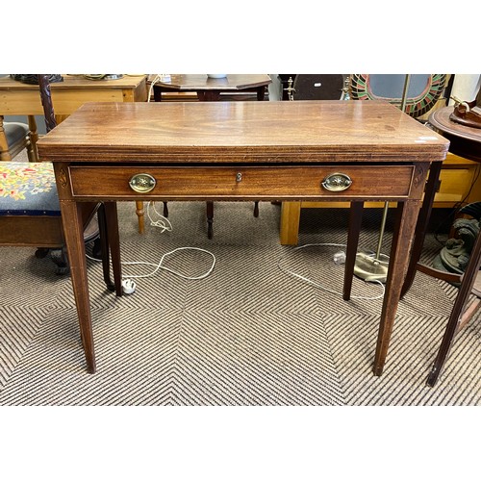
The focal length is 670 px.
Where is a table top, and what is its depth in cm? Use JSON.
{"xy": [242, 132], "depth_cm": 159.8}
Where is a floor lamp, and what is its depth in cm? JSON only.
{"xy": [377, 259], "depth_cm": 234.3}
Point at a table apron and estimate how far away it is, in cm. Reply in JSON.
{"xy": [236, 182], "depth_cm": 154.9}
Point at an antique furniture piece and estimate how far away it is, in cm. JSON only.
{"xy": [242, 170], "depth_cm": 153.6}
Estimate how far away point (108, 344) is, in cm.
195.4
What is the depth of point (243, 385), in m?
1.809
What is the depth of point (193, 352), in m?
1.933
